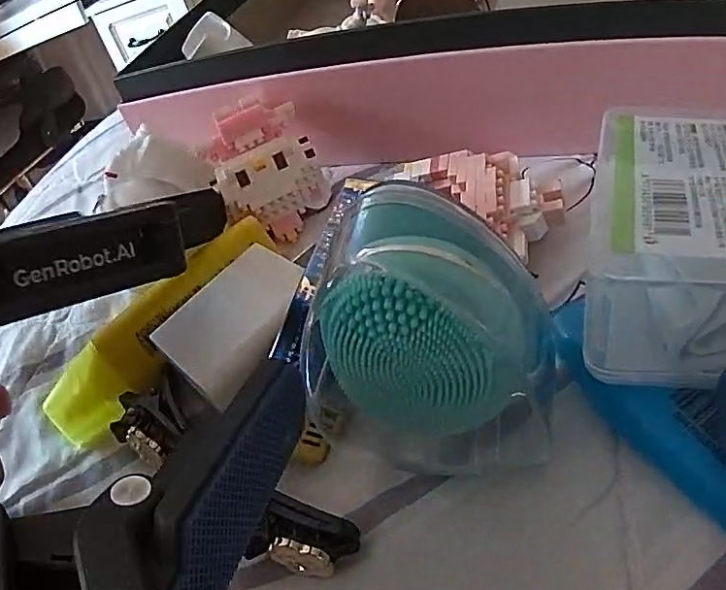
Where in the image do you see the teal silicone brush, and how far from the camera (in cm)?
(421, 352), 11.2 cm

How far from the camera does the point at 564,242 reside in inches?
7.01

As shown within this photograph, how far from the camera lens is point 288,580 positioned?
0.14 m

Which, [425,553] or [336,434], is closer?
[425,553]

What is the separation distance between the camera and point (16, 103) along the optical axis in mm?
1603

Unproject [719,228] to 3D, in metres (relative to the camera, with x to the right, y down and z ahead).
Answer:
(0.074, -0.013, 0.109)

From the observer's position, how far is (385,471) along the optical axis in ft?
0.49

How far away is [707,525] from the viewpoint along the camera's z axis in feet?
0.35

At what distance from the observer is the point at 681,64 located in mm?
163

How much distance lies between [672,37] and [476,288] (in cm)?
12.0

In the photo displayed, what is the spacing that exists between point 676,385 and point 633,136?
0.227 feet

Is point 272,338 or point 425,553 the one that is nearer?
point 425,553

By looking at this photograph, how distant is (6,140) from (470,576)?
189.6 cm

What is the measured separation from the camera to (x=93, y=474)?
0.18 metres

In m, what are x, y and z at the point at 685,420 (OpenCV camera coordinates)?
(0.067, 0.029, 0.114)

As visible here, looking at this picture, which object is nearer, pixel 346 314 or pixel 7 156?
pixel 346 314

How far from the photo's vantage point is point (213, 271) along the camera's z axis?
0.662ft

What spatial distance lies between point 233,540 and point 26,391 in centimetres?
17.3
